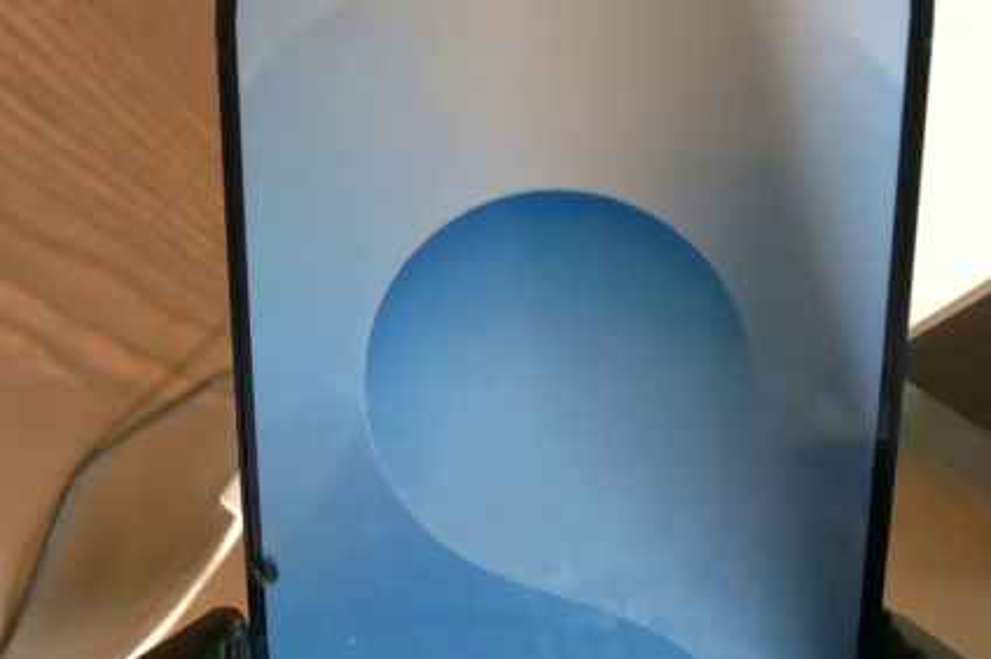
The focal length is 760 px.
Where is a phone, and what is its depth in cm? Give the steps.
Position in the image: (573, 160)
Opposite edges: (237, 383), (898, 383)
Size in pixels = 898 − 237 = 661 px
Actual size ≈ 7.5 cm
Distance = focal length × actual size ÷ size in pixels = 760 × 7.5 ÷ 661 = 8.6 cm
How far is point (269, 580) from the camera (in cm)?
9.3
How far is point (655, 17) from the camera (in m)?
0.079
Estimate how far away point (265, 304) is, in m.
0.086
